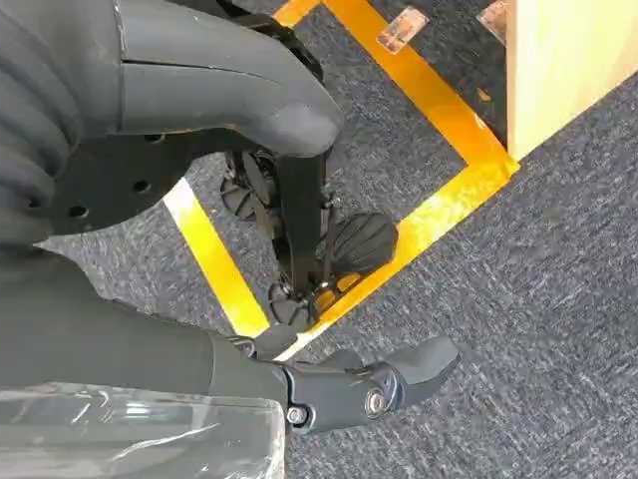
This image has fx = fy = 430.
The estimated depth of the point at (540, 297) from the camera is 0.63 m.
Measured from the camera, the point at (435, 90) is 0.77 m away.
Between the point at (388, 110) and the point at (579, 133), the one closer to the camera is the point at (579, 133).
